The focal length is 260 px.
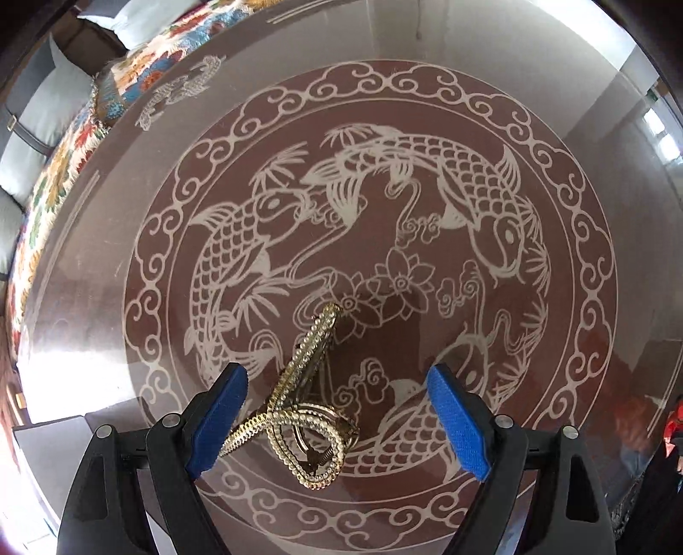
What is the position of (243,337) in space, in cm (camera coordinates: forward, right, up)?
(13.5, -4.9, -2.2)

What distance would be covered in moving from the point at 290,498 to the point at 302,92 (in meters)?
0.268

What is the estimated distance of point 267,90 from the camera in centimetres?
14.8

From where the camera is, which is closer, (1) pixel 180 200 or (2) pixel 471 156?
(2) pixel 471 156

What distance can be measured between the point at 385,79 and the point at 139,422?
1.024 ft

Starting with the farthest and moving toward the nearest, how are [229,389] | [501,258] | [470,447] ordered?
[501,258], [229,389], [470,447]

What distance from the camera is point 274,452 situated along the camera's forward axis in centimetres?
12.8

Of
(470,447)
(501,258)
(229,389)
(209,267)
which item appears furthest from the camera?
(209,267)

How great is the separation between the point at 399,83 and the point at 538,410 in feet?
0.740

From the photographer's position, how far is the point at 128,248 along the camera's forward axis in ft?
0.514

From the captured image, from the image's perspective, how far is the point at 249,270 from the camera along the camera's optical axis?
0.137 metres

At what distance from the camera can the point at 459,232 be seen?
122 mm

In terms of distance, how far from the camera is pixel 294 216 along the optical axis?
0.445 feet

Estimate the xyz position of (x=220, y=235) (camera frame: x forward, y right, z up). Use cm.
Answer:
(14.2, -6.7, 3.6)

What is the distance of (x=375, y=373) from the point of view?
0.405ft

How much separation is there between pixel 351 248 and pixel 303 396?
0.246ft

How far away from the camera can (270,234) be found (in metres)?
0.137

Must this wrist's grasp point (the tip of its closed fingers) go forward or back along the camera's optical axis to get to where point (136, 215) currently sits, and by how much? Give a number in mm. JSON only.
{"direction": "forward", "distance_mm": 27}

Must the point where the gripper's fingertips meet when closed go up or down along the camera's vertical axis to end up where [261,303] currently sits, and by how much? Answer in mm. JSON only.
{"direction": "up", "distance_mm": 31}

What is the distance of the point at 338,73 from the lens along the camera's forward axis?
141 millimetres

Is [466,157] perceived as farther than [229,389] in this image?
Yes

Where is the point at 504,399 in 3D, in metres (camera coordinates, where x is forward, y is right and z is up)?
(0.111, 0.091, -0.055)

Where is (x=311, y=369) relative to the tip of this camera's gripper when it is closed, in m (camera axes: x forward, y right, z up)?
(-0.021, -0.010, 0.004)

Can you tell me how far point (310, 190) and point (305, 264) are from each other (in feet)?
0.138

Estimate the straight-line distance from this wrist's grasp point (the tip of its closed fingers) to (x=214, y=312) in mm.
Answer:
73

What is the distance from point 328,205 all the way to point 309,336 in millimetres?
69
